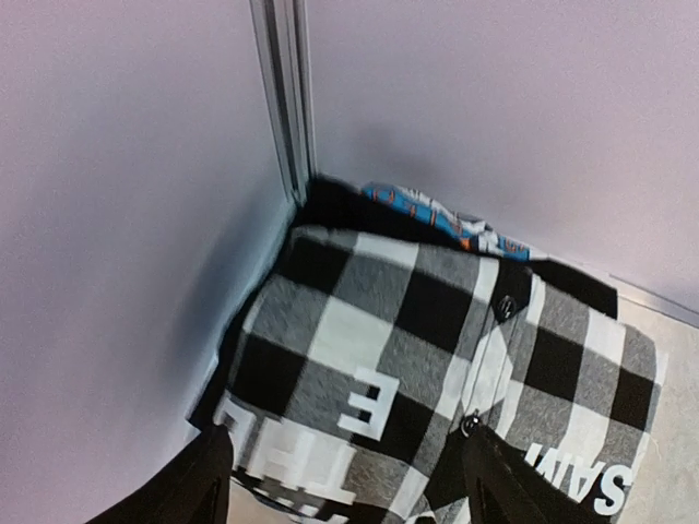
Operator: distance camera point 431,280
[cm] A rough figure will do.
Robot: Estimated at 23 cm.
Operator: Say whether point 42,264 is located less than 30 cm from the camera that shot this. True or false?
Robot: True
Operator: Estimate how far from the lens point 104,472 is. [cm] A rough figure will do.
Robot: Its depth is about 20 cm.
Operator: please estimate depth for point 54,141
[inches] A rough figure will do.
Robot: Maybe 5 in.
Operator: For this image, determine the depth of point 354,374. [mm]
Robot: Looks like 202 mm.
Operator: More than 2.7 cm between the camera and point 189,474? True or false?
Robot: True
